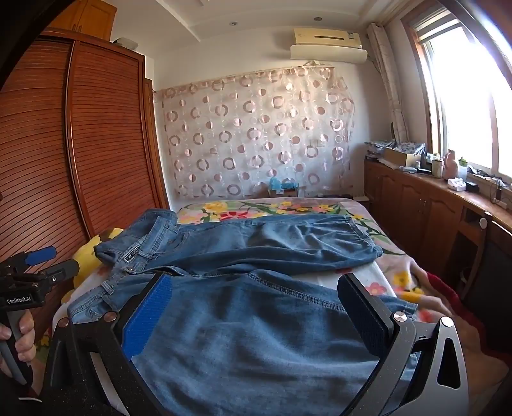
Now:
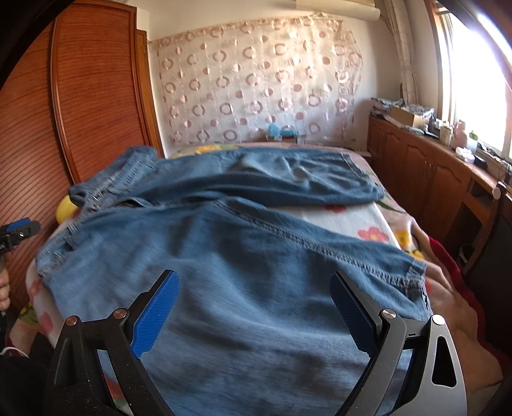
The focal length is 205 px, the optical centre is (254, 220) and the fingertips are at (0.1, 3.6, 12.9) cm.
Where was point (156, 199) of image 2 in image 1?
[190, 268]
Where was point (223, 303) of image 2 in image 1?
[271, 352]
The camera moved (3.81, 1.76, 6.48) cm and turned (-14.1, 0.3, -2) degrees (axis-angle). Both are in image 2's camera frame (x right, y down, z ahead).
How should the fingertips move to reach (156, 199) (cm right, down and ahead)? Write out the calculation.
Match in image 1: (190, 268)
Lens distortion: too large to triangulate
Estimated depth ≈ 27.7 cm
Right of the camera ≈ -14.5 cm
Down from the camera ≈ -3.1 cm
From the fingertips = (right, down, depth) - fingertips = (-14.5, -3.1, 27.7) - (0.1, 3.6, 12.9) = (-14.6, -6.7, 14.8) cm
Between the fingers? no
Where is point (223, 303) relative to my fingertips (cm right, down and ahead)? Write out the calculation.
Match in image 1: (271, 352)
Lens distortion: too large to triangulate
Estimated depth ≈ 14.6 cm
Right of the camera ≈ -2.3 cm
Down from the camera ≈ 6.3 cm
From the fingertips = (right, down, depth) - fingertips = (-2.3, 6.3, 14.6) - (0.1, 3.6, 12.9) = (-2.4, 2.7, 1.7) cm
Between the fingers? no
